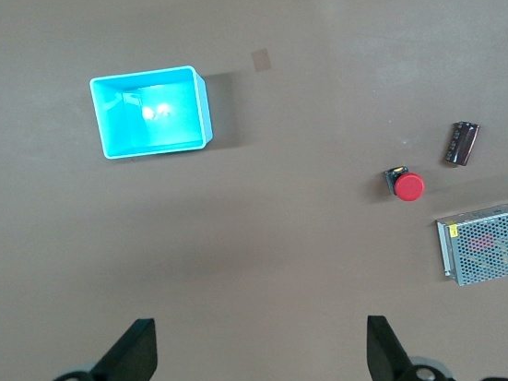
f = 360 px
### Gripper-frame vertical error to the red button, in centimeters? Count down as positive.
-3.9

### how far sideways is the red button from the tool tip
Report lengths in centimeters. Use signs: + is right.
17.4

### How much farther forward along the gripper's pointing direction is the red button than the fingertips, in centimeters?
31.7

